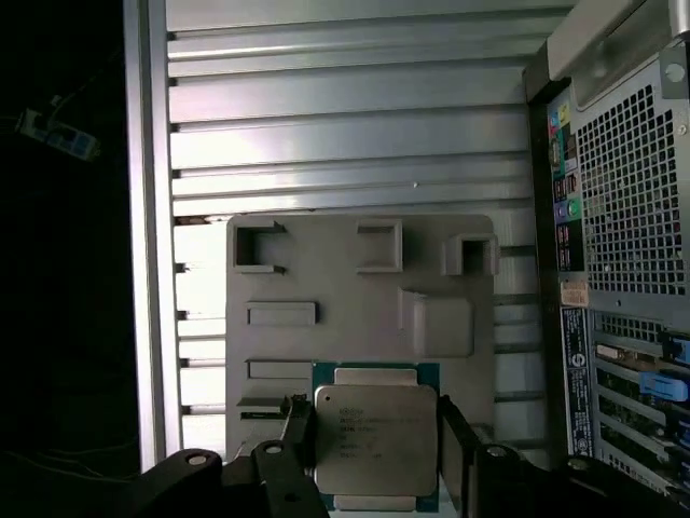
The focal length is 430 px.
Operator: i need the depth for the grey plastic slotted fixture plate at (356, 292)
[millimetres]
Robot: The grey plastic slotted fixture plate at (356, 292) sits about 345 millimetres away.
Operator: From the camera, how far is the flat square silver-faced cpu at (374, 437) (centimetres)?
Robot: About 14.7 centimetres from the camera.
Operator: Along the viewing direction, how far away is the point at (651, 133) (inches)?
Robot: 8.7 inches or so.
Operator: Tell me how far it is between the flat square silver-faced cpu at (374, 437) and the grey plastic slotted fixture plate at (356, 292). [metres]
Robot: I'd say 0.201 metres.
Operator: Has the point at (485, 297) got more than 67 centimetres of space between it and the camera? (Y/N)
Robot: N
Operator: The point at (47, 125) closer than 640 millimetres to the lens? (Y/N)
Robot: N
